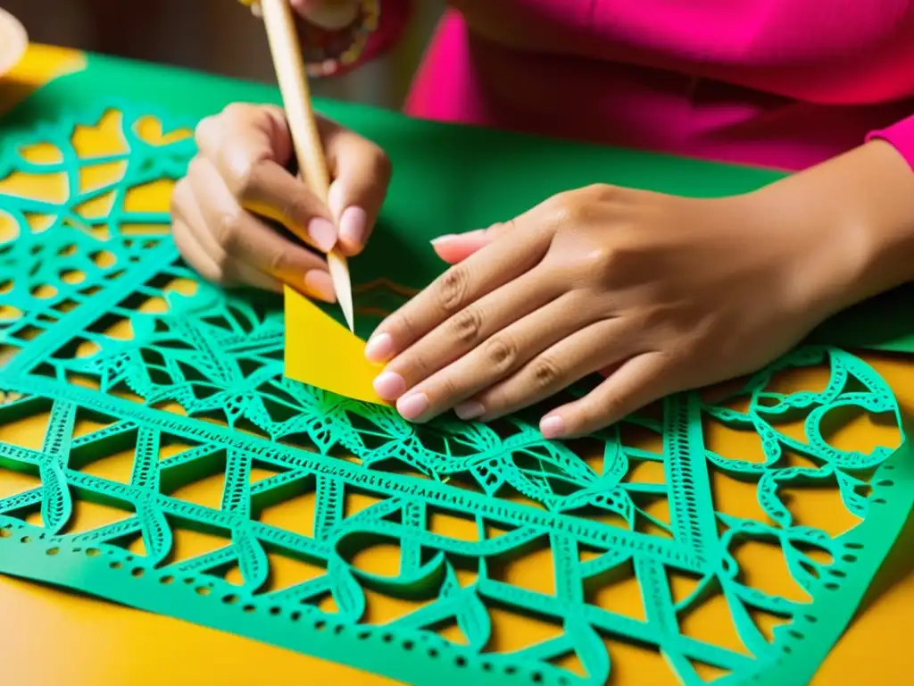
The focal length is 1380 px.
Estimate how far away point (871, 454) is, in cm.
44.2
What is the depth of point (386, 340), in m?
0.461
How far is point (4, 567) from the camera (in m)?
0.407
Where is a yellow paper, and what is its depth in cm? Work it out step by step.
Location: (326, 352)
Endpoints: (286, 289), (379, 405)
Apparent size = √((379 − 286)² + (405 − 289)²) = 149 px
True size ≈ 5.0 cm
Distance = focal length × true size ÷ apparent size = 1380 × 5.0 ÷ 149 = 46.3 cm
